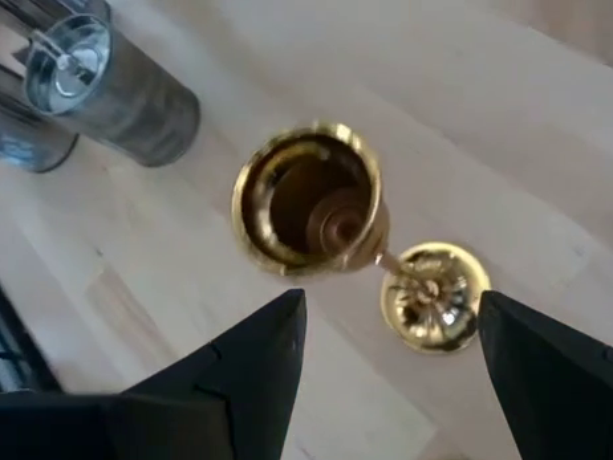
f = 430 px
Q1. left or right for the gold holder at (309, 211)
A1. left

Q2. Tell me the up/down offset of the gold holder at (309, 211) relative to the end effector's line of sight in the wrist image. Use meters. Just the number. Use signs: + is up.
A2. 0.026

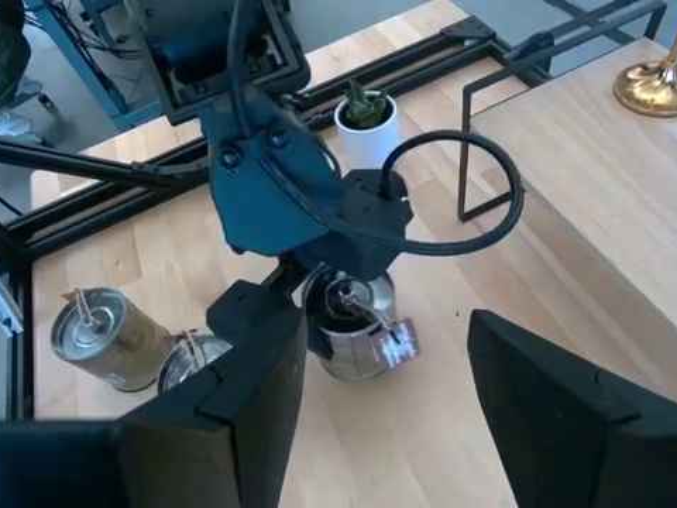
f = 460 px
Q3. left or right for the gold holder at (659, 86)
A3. right

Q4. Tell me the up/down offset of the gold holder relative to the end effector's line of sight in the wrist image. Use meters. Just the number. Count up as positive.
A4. 0.051

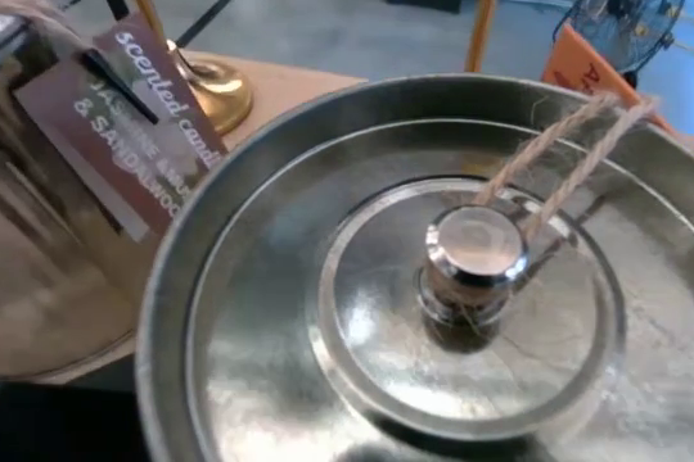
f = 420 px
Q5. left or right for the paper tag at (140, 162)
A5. left

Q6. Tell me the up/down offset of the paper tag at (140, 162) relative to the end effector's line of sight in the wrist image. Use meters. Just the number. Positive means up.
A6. 0.035

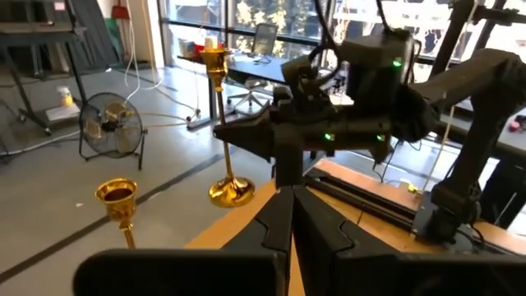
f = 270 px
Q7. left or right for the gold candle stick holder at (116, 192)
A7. left

